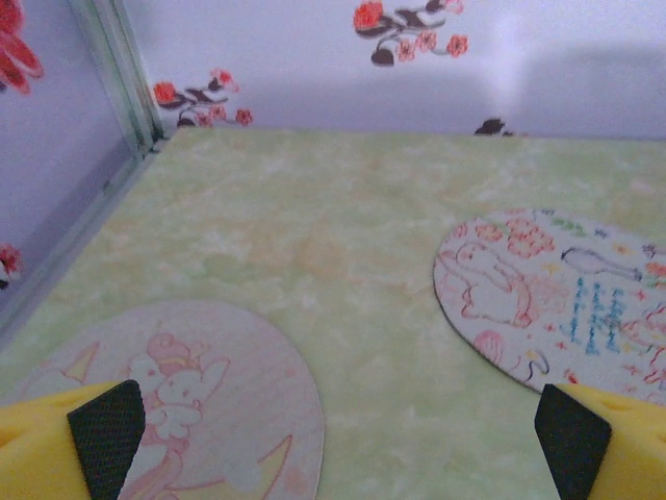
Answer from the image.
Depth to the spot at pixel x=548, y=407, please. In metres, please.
It's about 0.095 m away.
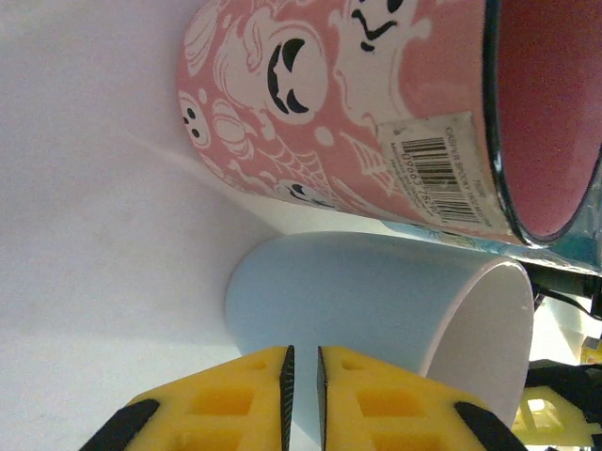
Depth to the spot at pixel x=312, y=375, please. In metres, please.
It's about 0.116 m away.
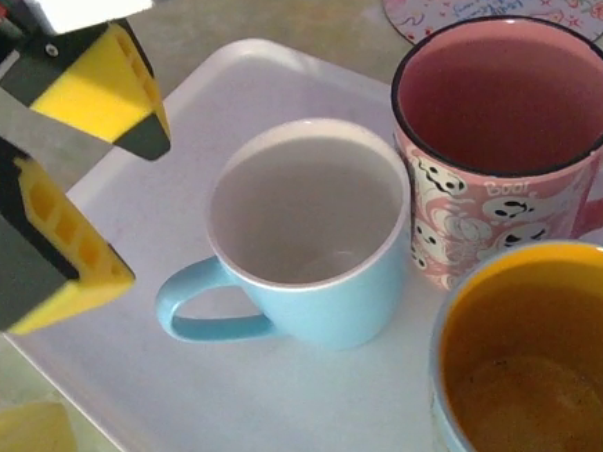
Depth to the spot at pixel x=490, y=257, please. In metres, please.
It's about 0.171 m away.
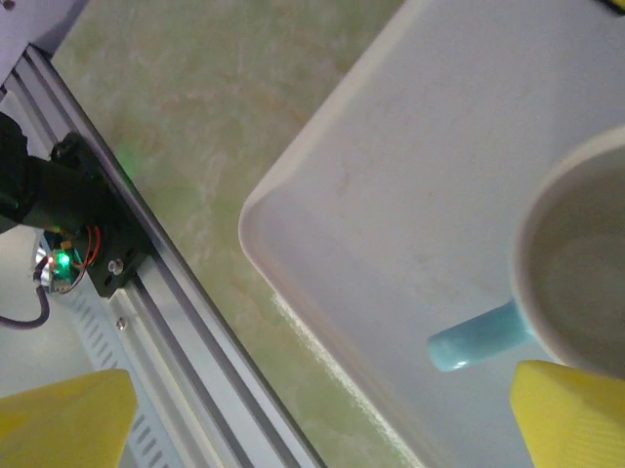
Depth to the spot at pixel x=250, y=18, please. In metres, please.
It's about 0.337 m away.
